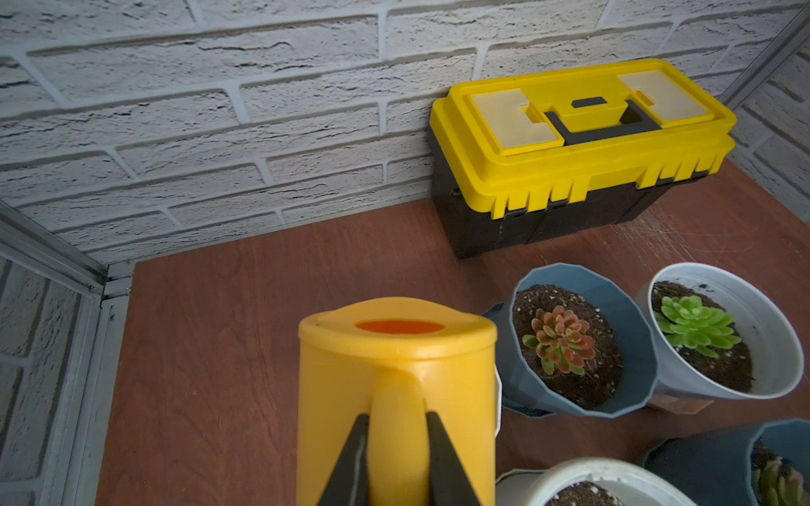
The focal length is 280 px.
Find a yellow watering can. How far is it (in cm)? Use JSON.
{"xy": [398, 410], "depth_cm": 6.6}
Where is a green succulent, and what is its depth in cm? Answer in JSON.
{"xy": [693, 325], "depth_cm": 29.0}
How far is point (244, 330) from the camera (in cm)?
39.6
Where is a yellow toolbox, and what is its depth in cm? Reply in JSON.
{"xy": [561, 150], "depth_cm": 31.4}
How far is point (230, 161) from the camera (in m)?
0.38
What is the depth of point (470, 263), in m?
0.45
